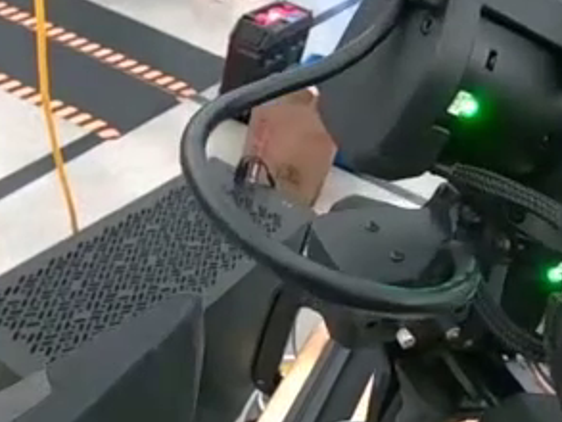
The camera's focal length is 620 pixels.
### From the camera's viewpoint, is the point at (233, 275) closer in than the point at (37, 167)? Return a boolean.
true

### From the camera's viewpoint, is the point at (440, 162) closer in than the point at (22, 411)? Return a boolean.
false

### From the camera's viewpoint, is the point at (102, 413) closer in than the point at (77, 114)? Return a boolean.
true

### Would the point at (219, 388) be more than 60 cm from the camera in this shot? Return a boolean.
true

